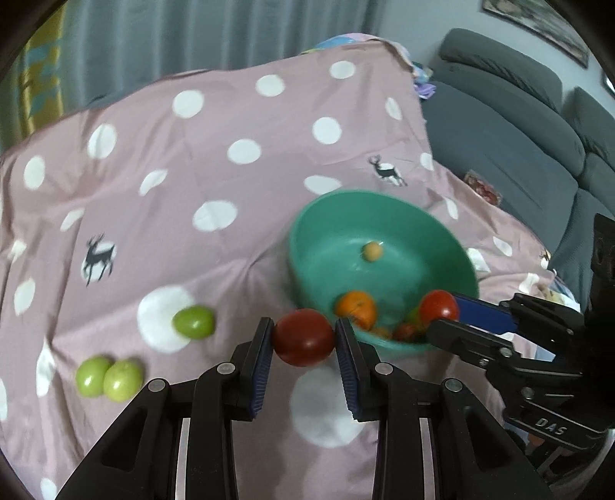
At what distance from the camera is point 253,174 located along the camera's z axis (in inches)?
16.18

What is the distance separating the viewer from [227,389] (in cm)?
7.0

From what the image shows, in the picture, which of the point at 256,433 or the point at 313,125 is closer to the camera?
the point at 256,433

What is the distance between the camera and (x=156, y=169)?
37.7cm

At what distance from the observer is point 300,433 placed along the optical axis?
16.0 centimetres

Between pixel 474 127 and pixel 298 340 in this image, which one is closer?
pixel 298 340

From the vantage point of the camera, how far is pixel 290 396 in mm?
176

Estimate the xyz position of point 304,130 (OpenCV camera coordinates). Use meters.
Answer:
(-0.003, -0.302, 0.483)

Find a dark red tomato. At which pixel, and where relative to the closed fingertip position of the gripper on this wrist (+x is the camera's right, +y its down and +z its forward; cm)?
(304, 337), offset (0.0, -0.1, -2.8)

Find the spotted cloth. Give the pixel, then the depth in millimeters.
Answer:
(231, 115), 428 millimeters

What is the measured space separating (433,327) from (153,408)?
5.17 inches

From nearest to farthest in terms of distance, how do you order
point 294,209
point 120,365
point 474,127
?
point 120,365 → point 294,209 → point 474,127

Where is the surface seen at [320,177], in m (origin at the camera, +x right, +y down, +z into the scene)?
(0.028, -0.165, 0.437)

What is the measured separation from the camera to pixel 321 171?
17.80 inches

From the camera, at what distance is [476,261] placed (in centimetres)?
35.4

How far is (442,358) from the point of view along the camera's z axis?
0.207 metres

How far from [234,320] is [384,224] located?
0.728 feet

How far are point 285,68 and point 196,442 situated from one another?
664 mm

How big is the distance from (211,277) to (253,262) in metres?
0.047
